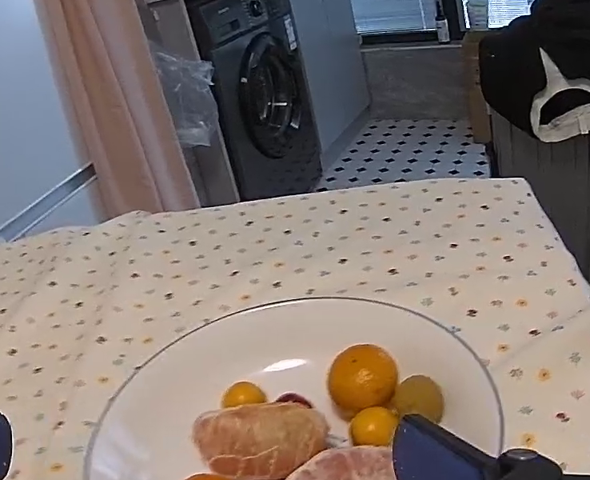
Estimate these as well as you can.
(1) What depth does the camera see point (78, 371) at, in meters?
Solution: approximately 0.39 meters
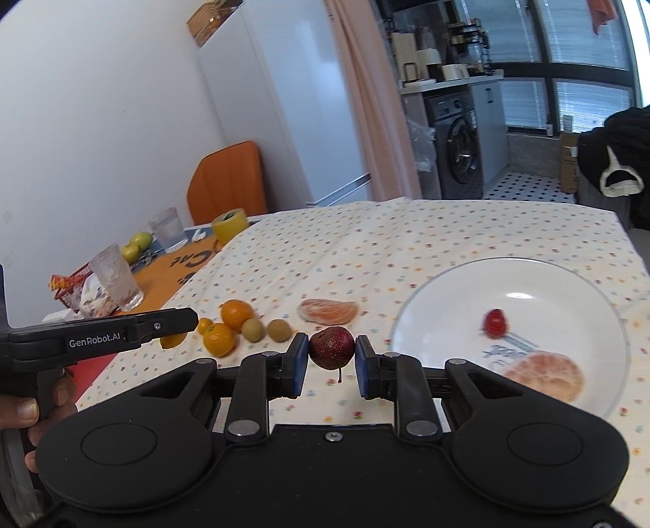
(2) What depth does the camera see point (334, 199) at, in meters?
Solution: approximately 1.19 meters
